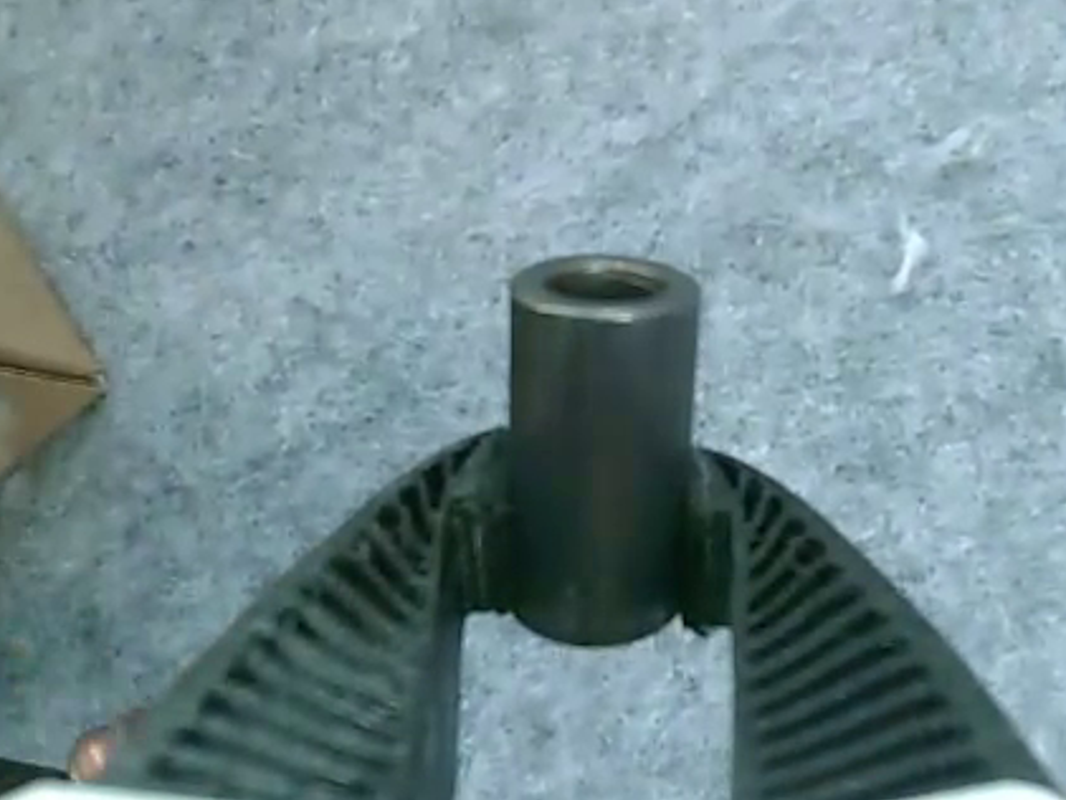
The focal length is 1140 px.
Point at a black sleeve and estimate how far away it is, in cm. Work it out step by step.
Pixel: (603, 408)
Opposite edges: (602, 644), (605, 257)
Span in pixels = sqrt((605 - 602)^2 + (644 - 257)^2) = 387 px
Actual span: about 3.9 cm
Depth = focal length * actual span / span in pixels = 1140 * 3.9 / 387 = 11.5 cm
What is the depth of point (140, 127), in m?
0.218
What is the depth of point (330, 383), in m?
0.199
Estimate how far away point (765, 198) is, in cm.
19.0
